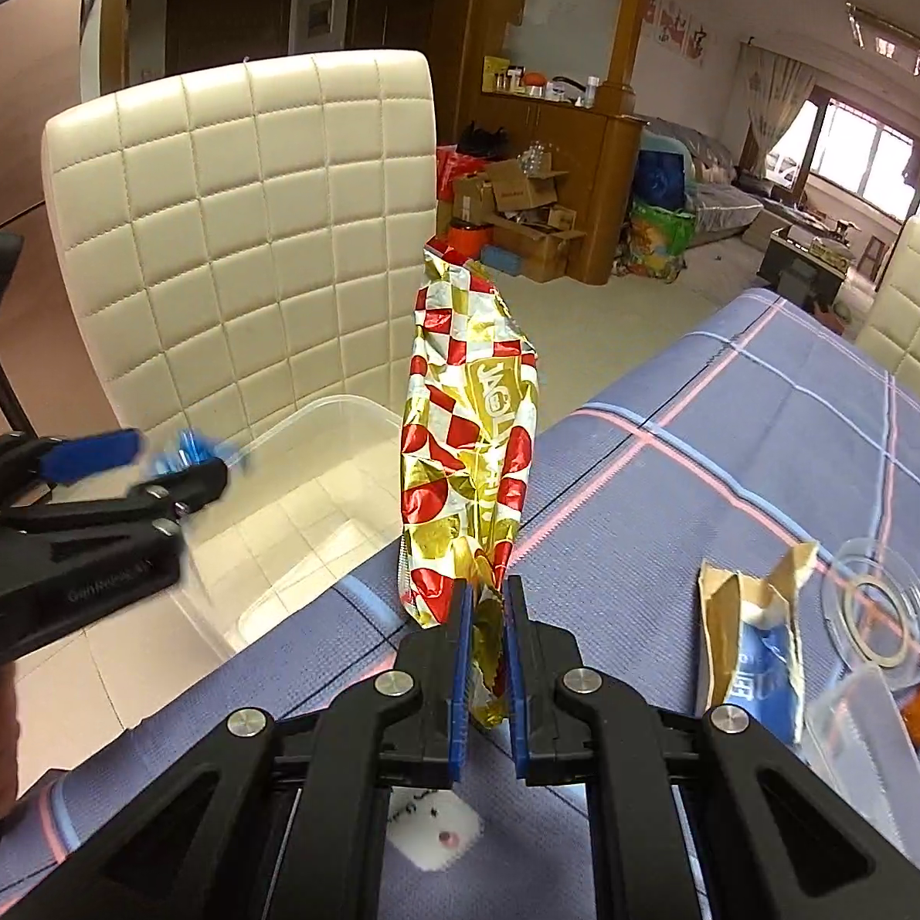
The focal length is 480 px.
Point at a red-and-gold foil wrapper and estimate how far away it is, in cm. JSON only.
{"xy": [470, 411], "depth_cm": 15.7}
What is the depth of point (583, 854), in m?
0.11
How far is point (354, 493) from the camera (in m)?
0.58
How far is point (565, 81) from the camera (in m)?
1.81
